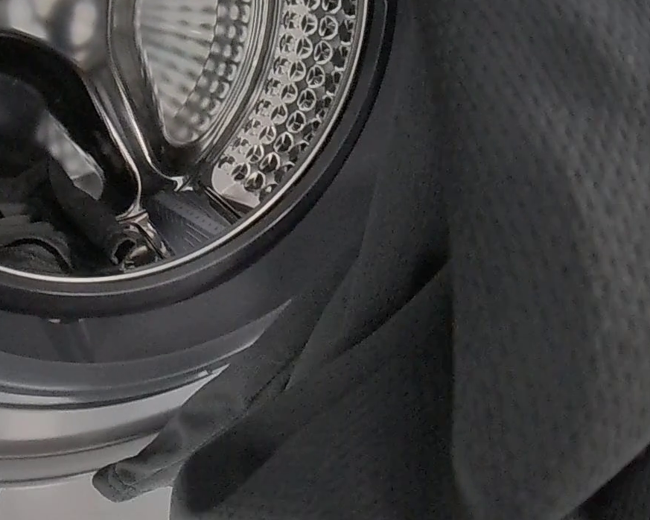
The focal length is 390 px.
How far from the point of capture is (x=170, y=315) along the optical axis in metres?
0.214

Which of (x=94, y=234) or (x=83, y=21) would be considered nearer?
(x=94, y=234)

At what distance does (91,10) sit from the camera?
26.9 centimetres

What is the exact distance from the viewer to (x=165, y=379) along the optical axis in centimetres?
18.5

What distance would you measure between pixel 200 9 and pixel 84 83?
166 millimetres

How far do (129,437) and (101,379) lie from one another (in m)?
0.075

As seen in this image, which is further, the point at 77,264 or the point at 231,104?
the point at 231,104

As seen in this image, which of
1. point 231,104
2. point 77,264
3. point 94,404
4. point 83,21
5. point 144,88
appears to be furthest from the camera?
point 231,104

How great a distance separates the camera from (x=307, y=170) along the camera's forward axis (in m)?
0.280

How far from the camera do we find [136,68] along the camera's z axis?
339 mm

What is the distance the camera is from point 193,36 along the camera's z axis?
1.279 ft

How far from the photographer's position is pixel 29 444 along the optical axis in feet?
0.484

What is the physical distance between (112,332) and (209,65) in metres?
0.369

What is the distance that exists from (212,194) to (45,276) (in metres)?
0.297

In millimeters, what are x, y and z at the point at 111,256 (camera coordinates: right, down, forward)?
(-128, -3, 211)

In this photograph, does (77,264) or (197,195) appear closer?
(77,264)

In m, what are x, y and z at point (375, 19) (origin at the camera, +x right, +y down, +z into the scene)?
(0.042, -0.152, 0.238)

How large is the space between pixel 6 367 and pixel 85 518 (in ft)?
0.651

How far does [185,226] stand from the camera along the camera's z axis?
1.249ft

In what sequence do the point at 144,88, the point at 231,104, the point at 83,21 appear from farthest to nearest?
the point at 231,104, the point at 144,88, the point at 83,21

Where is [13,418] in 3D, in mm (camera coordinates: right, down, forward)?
(-137, 76, 130)

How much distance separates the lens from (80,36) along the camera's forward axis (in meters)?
0.275

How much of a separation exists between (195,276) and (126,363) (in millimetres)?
86
